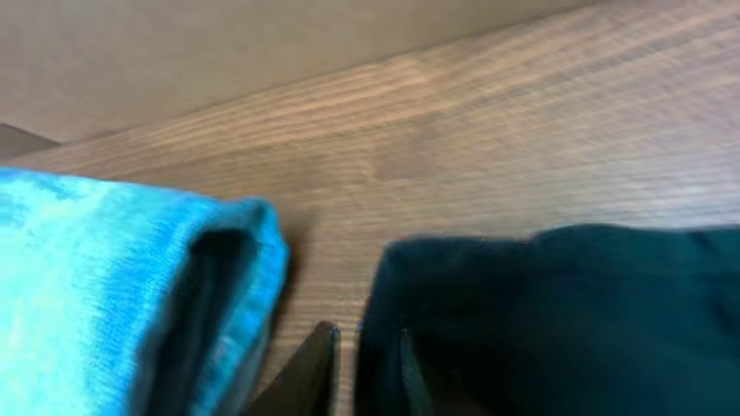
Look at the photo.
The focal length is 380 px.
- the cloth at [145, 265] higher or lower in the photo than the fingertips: higher
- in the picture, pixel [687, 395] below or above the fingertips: below
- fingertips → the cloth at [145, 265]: 3.7 inches
